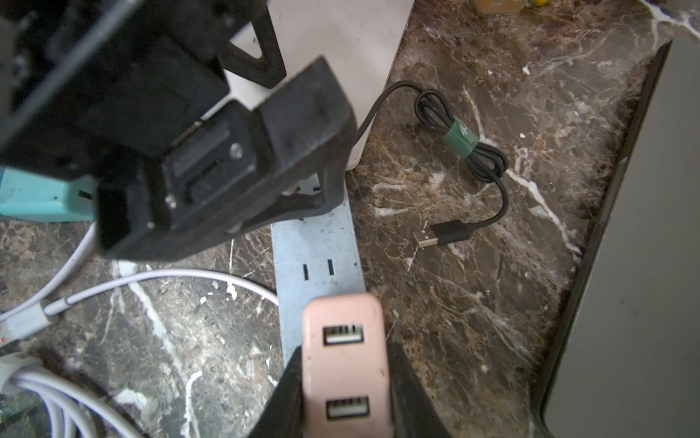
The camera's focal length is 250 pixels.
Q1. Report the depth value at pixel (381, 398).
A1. The camera is 2.7 in from pixel (381, 398).

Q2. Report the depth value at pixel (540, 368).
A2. The camera is 5.9 in from pixel (540, 368).

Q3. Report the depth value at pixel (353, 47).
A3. The camera is 7.0 in from pixel (353, 47).

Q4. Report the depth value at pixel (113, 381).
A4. The camera is 5.4 in from pixel (113, 381).

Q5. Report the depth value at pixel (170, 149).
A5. The camera is 2.5 in from pixel (170, 149).

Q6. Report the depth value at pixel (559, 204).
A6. The camera is 6.9 in from pixel (559, 204).

